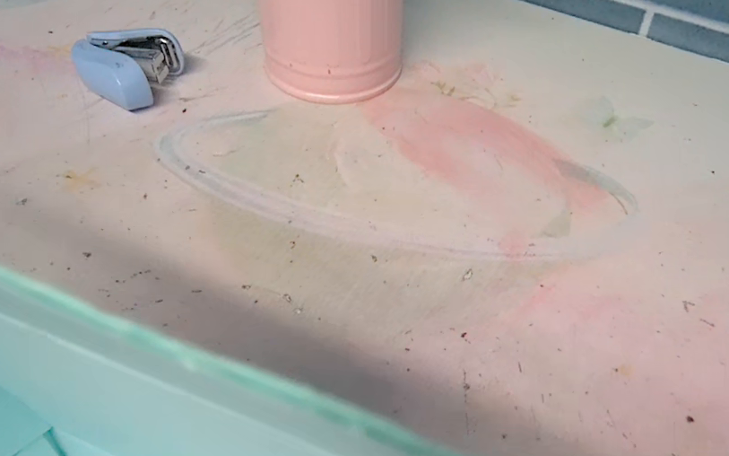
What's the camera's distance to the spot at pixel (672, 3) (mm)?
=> I'd say 491 millimeters.
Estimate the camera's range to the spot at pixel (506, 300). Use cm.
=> Roughly 29.1 centimeters.
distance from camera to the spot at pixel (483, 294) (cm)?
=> About 29.4 centimeters.
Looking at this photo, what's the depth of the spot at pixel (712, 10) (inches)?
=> The spot at pixel (712, 10) sits about 18.8 inches away.
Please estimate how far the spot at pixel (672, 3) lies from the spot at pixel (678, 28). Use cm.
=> Around 1.9 centimeters, point to point.
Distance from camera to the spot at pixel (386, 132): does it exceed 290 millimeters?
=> Yes.
